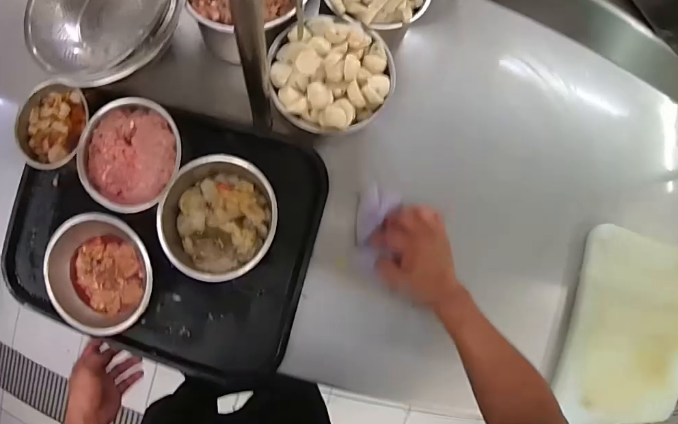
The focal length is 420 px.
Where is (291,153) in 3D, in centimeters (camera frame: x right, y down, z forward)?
(-6.4, -7.8, 55.8)

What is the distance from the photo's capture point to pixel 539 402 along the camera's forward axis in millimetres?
421

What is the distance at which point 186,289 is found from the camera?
0.545 m

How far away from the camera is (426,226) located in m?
0.530

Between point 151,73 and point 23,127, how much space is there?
0.690 ft

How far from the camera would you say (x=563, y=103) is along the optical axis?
613 millimetres

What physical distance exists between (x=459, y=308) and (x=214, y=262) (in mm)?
308

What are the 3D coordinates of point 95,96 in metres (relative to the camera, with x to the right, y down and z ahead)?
(-0.340, -0.158, 0.505)

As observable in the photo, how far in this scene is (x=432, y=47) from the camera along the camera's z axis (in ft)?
2.107

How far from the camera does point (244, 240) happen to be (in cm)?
50.2

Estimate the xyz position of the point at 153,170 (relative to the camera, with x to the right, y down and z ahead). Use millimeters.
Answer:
(-220, -46, 466)

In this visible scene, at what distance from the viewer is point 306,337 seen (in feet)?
2.016

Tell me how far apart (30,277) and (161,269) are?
8.60 inches

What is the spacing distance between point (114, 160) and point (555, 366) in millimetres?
722

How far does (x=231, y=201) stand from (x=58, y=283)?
273 millimetres

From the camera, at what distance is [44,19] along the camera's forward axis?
43.7 centimetres

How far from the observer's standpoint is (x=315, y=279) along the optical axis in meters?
0.573

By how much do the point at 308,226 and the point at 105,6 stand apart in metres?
0.437
